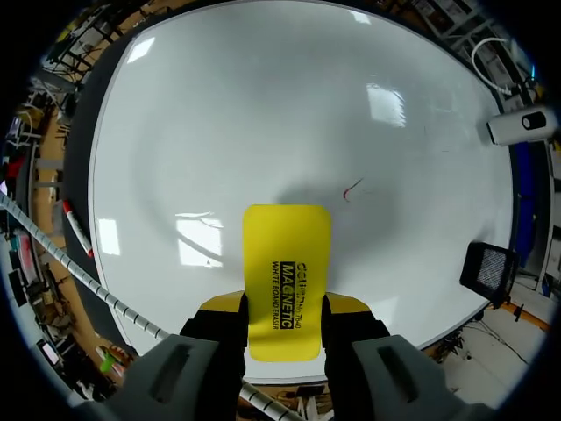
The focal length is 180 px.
<question>Range to the point at [316, 353] (cm)? A rough figure will do. Just the number.</question>
<answer>9</answer>
<question>camera to the point at [177, 82] distance pls
I need it in cm. A rough figure will do. Just the number.</question>
<answer>15</answer>
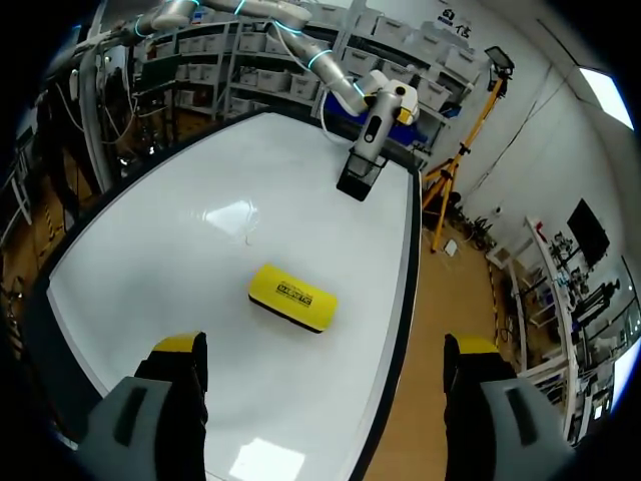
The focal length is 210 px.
<question>Range to the point at [410, 234] (cm)? A rough figure will do. Just the number.</question>
<answer>44</answer>
<question>camera to the point at [401, 89] distance pls
I need it in cm. A rough figure will do. Just the number.</question>
<answer>36</answer>
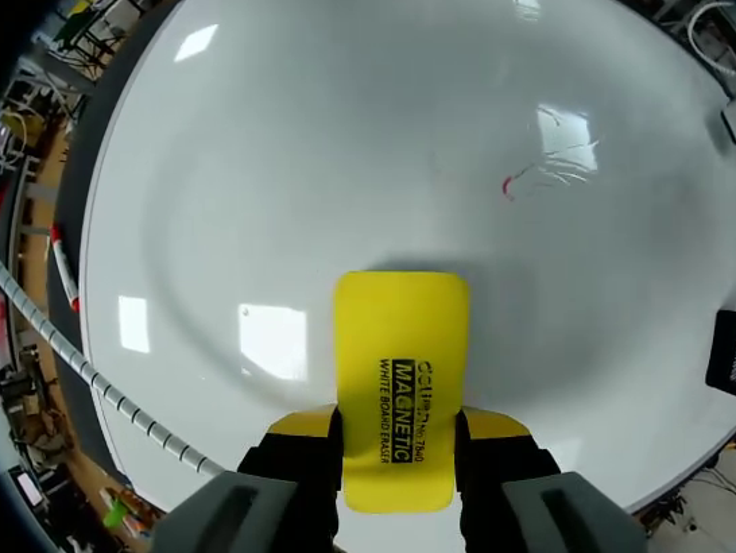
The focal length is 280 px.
<question>Range to the point at [491, 281] (cm)? A rough figure will do. Just the number.</question>
<answer>12</answer>
<question>camera to the point at [442, 45] distance pls
I need it in cm. A rough figure will do. Just the number.</question>
<answer>13</answer>
